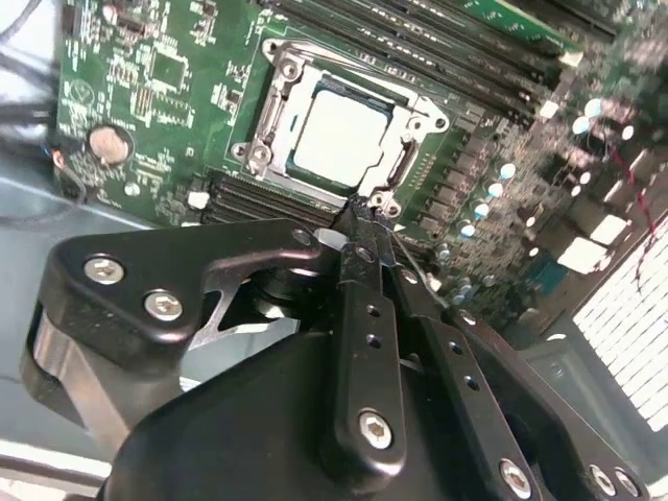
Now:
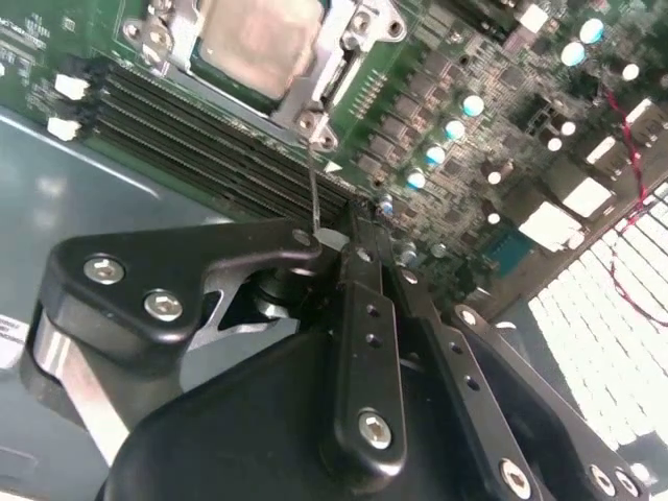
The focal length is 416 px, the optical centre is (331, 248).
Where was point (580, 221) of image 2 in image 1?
[606, 247]
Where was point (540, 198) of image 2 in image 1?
[569, 232]
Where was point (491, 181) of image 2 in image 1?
[528, 224]
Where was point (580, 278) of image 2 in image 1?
[614, 293]
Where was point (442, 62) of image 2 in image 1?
[479, 141]
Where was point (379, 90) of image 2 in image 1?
[430, 167]
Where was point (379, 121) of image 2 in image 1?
[433, 190]
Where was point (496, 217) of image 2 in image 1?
[536, 250]
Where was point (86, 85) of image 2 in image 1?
[208, 196]
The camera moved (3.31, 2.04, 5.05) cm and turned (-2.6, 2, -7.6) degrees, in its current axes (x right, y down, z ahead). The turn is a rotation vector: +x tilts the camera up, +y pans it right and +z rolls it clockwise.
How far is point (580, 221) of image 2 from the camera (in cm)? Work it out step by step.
Match in image 1: (606, 247)
Lens distortion: small
Without the rotation = (606, 247) rotated by (2.6, -2, 7.6) degrees = (584, 263)
Shift in y = 263 - 221 = 42 px
Pixels from centre = 263 - 248 = 15 px
Depth = (focal length * move down - pixels from centre * move ahead) / shift = (416 * 2.04 - 15 * 5.05) / 42 = (848.64 - 75.75) / 42 = 772.89 / 42 = 18.4 cm
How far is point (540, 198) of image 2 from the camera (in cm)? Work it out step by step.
Match in image 1: (569, 232)
Lens distortion: small
Without the rotation = (569, 232) rotated by (2.6, -2, 7.6) degrees = (552, 244)
Shift in y = 244 - 198 = 46 px
Pixels from centre = 244 - 248 = -4 px
Depth = (focal length * move down - pixels from centre * move ahead) / shift = (416 * 2.04 - (-4) * 5.05) / 46 = (848.64 - (-20.2)) / 46 = 868.84 / 46 = 18.9 cm
